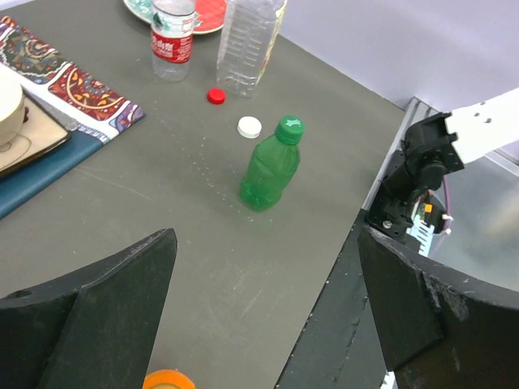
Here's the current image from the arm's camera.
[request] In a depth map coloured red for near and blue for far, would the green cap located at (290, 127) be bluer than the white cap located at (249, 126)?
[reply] no
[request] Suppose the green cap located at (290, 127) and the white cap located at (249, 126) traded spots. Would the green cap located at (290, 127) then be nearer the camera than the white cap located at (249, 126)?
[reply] no
